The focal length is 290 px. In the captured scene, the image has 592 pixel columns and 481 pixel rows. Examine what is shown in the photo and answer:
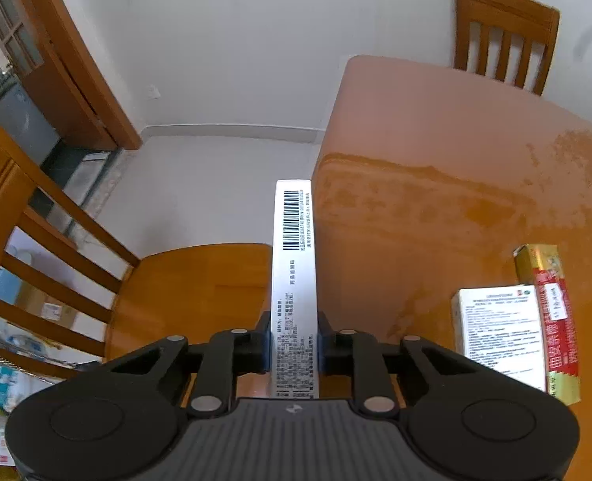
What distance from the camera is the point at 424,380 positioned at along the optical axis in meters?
0.062

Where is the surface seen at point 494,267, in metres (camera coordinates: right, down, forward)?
(0.159, 0.020, 0.194)

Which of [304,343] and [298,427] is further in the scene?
[304,343]

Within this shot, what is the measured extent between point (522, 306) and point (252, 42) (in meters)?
1.163

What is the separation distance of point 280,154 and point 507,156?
3.747 feet

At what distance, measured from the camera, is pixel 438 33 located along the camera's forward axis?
2.273 ft

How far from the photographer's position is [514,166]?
0.245m

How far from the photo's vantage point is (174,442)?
42 mm

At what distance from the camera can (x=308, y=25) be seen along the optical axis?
819 mm

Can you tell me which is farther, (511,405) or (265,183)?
(265,183)

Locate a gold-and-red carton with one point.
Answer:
(548,308)

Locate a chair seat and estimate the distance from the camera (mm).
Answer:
(193, 292), 585 mm

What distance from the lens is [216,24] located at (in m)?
0.877

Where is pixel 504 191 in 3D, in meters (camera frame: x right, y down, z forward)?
(0.203, -0.049, 0.230)

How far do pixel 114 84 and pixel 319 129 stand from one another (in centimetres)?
115.0

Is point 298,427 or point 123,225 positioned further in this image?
point 123,225

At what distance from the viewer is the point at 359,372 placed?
2.78 inches

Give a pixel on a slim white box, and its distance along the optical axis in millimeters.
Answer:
(294, 280), 124 millimeters

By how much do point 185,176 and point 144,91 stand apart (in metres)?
0.566

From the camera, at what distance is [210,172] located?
4.319ft
